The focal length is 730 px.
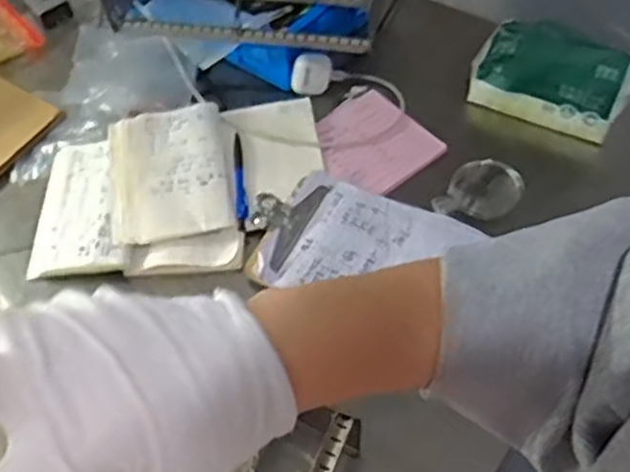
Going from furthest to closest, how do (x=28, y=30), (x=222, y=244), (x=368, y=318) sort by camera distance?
(x=28, y=30), (x=222, y=244), (x=368, y=318)

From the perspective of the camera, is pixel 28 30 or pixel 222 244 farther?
pixel 28 30

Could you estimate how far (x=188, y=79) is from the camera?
0.896m

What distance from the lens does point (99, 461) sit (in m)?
0.256

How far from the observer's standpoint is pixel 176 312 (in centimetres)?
30.2

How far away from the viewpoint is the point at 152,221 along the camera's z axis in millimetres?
759

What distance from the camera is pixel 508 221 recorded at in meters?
0.805

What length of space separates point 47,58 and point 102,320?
76.3 cm

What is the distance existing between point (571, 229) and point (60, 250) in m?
0.570

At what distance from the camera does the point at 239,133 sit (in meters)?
0.837

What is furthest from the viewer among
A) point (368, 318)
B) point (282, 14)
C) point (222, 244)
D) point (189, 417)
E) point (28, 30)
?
point (28, 30)

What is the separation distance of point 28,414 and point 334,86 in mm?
696

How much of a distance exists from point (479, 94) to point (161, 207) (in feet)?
1.281

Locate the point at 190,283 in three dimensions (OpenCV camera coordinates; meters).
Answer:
(-0.129, 0.049, 0.754)

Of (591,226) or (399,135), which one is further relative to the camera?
(399,135)

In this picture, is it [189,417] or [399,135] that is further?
[399,135]

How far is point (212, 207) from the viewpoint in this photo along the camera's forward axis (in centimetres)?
76.8

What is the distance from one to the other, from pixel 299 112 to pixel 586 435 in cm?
57.6

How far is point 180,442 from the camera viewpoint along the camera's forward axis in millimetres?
270

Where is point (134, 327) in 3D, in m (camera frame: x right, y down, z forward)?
(-0.071, 0.036, 0.285)

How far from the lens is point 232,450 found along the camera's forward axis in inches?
11.06

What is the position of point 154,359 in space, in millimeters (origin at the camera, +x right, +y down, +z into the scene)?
(-61, 47, 275)

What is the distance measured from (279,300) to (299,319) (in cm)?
1.2
